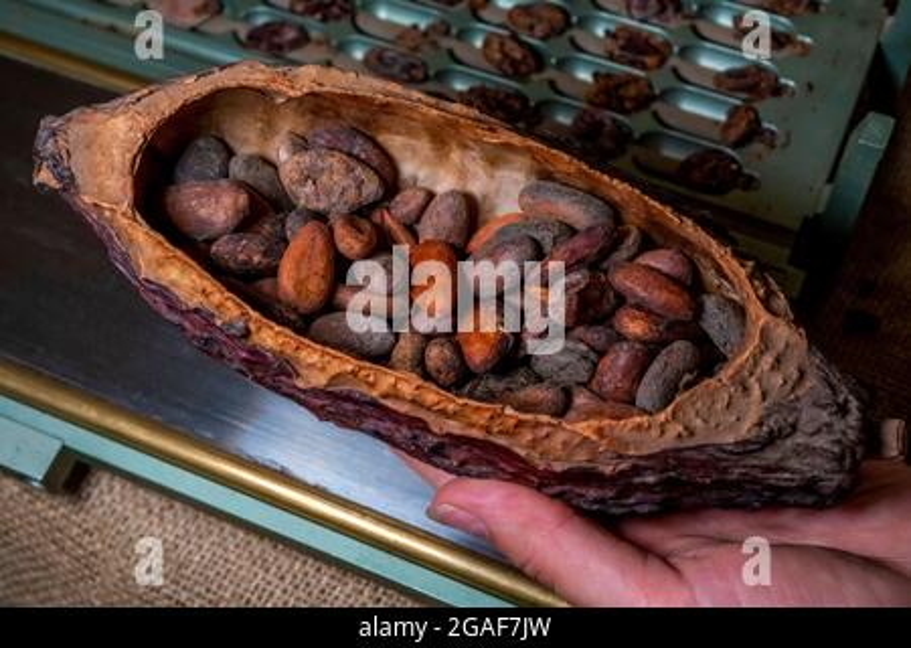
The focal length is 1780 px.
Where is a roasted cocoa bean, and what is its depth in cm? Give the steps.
Pixel: (330, 181)
Endpoints: (280, 171), (383, 191)
Size in pixels = √((383 − 280)² + (191 − 171)²) = 105 px
Actual size ≈ 2.4 cm
Depth = focal length × actual size ÷ size in pixels = 1780 × 2.4 ÷ 105 = 40.7 cm
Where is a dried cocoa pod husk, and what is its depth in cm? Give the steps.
Pixel: (460, 434)
Endpoints: (47, 118), (855, 470)
Size in pixels = √((855 − 47)² + (470 − 118)²) = 881 px
Actual size ≈ 18.6 cm
Depth = focal length × actual size ÷ size in pixels = 1780 × 18.6 ÷ 881 = 37.6 cm
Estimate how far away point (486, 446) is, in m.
0.372
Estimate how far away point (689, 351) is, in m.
0.378
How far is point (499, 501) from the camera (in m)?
0.390
